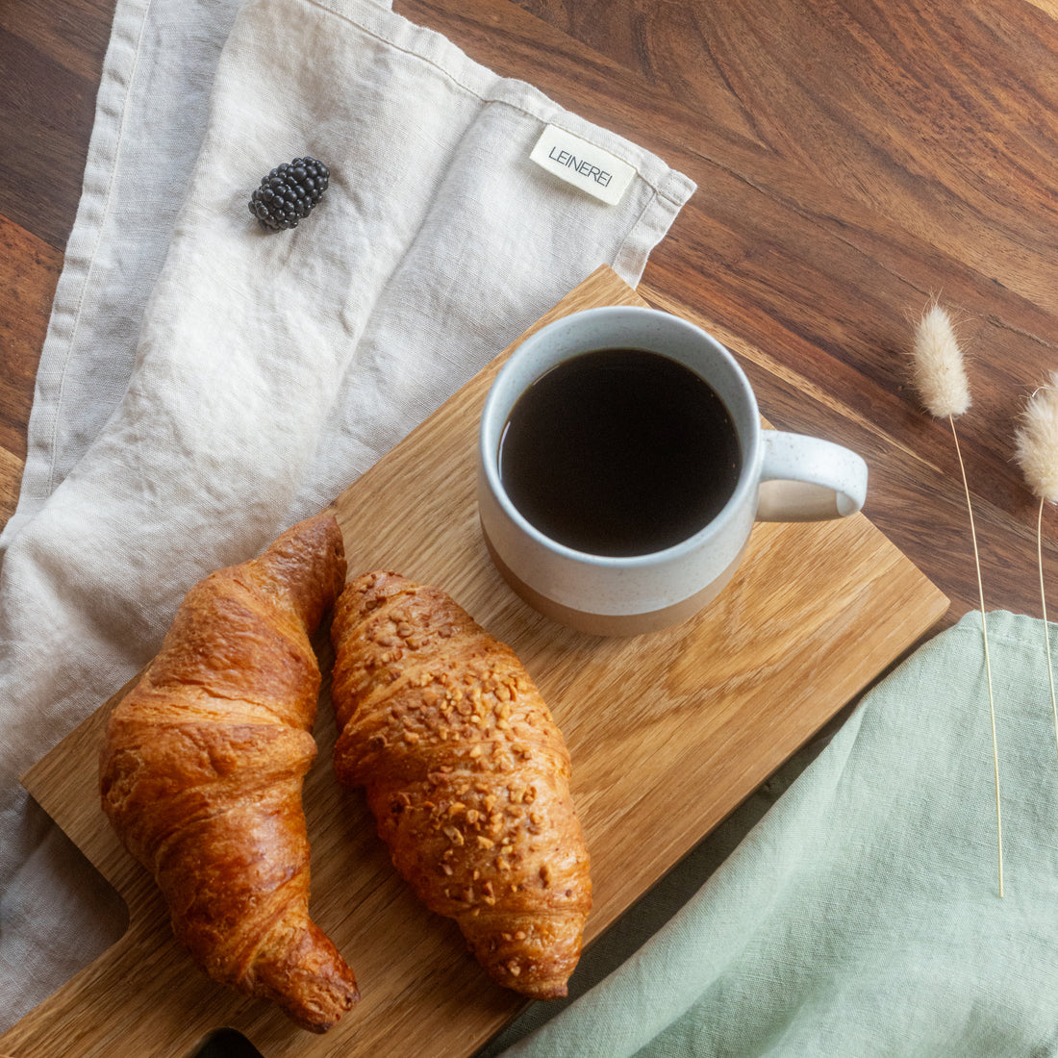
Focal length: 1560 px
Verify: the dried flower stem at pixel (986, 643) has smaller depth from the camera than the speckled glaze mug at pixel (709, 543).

No.

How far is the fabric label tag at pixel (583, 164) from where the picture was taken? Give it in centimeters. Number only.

58.5

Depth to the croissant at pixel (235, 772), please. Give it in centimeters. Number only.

46.6

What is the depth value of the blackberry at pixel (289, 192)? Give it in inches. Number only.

22.8

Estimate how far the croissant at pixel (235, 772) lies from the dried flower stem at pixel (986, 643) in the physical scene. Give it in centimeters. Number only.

25.4

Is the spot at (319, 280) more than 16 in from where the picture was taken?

Yes.

